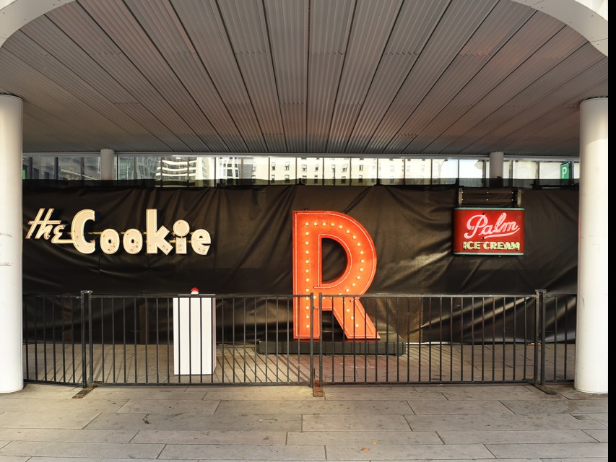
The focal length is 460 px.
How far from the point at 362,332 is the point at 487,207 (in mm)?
3433

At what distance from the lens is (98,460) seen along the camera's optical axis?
154 inches

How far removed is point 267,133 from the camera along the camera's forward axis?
843 centimetres

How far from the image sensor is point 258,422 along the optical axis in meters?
4.74

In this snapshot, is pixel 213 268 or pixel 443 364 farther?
pixel 213 268

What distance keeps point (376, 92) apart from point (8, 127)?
15.5 ft

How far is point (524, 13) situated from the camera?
3988 mm

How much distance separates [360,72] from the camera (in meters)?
5.42

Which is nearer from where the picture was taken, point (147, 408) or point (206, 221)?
point (147, 408)

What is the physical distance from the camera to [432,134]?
27.9ft

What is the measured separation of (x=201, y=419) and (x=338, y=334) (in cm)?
400

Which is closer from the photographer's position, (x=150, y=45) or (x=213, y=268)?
(x=150, y=45)

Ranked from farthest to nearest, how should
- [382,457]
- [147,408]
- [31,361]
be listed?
[31,361] → [147,408] → [382,457]

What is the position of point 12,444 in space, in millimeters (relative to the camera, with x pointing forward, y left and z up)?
(4186, 2696, -1947)

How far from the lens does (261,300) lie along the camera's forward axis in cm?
872

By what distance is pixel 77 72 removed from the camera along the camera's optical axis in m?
5.33

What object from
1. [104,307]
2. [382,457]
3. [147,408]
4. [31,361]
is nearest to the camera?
[382,457]

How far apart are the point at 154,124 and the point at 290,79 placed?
3.11 meters

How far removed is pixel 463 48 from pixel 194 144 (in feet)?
19.4

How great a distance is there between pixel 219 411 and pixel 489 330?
576cm

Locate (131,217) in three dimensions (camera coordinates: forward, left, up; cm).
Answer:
(880, 337, 26)

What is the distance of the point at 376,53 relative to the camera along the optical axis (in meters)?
4.86

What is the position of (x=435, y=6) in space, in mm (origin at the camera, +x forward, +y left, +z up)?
(3946, -1076, 1900)
